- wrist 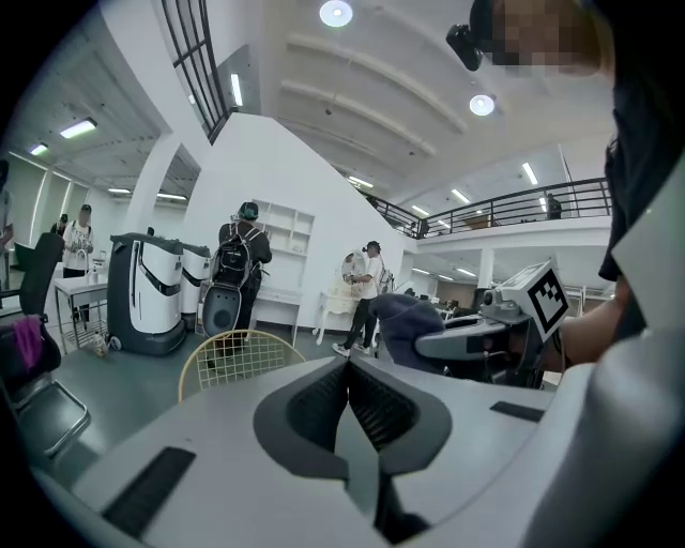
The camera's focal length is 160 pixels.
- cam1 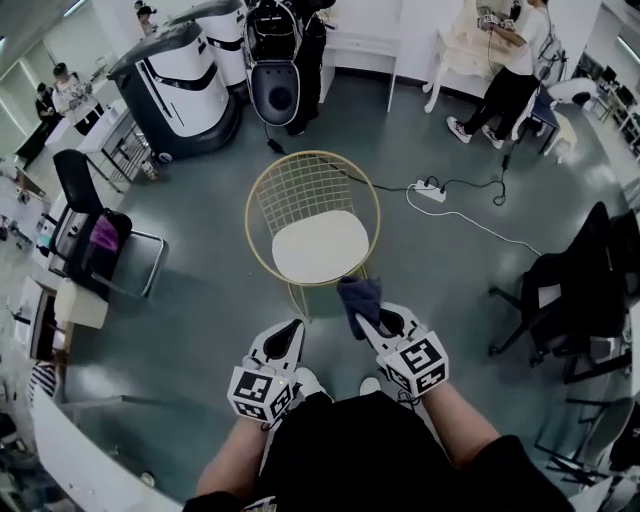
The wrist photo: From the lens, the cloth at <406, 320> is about 0.2 metres away.
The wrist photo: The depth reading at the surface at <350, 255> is 2.8 metres.
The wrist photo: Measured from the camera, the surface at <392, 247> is 3.1 metres away.
